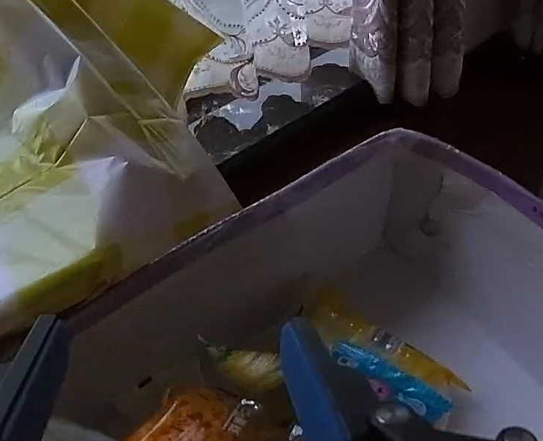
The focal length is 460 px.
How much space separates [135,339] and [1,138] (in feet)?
0.53

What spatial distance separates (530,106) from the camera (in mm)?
1163

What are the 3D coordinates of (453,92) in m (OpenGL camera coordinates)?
(0.468, 0.310, -1.052)

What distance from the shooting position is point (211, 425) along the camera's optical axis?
0.662 ft

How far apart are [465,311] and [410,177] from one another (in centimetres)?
11.0

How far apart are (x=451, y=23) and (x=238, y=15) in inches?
19.18

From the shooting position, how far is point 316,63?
115.4 centimetres

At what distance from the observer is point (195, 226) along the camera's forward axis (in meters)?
0.27

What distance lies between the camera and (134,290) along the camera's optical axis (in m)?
0.22

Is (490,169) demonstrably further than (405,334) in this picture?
No

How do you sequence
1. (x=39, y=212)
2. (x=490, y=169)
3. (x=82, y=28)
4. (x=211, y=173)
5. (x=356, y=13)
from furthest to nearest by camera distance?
(x=356, y=13) > (x=211, y=173) > (x=82, y=28) > (x=490, y=169) > (x=39, y=212)

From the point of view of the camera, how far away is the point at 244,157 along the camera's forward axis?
3.400 ft

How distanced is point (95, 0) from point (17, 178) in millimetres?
253

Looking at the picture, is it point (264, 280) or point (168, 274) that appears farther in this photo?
point (264, 280)

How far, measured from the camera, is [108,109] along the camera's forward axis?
0.813ft

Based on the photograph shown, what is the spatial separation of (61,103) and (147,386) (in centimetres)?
18.5

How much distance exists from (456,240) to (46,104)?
0.916ft

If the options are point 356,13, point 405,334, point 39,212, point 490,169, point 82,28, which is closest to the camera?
point 39,212

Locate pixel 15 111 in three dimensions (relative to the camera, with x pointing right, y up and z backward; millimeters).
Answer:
(-165, 73, -259)

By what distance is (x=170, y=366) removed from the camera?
0.899 ft

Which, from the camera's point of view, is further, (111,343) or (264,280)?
(264,280)

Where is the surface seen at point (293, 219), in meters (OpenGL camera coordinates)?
(0.012, 0.001, -0.259)

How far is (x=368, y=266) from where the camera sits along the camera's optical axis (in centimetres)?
34.6
